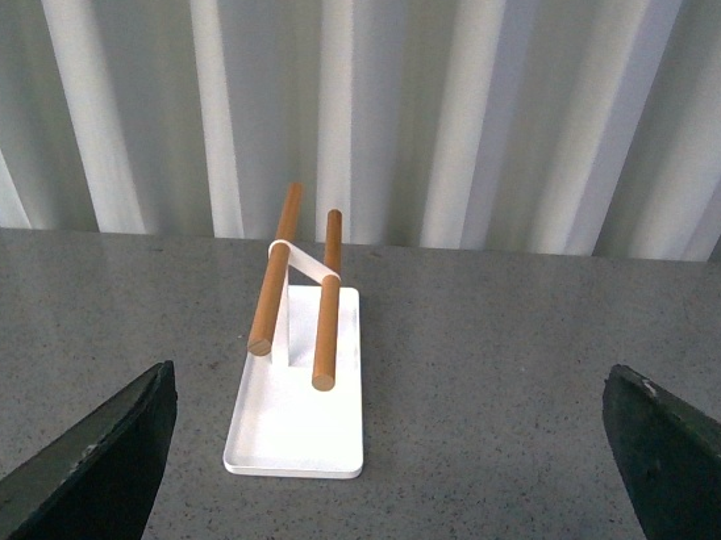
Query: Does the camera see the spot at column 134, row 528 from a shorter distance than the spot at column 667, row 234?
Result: yep
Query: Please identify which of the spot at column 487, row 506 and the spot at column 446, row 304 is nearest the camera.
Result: the spot at column 487, row 506
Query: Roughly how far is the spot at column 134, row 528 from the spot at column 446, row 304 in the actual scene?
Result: around 55 cm
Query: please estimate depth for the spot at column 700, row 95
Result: around 63 cm
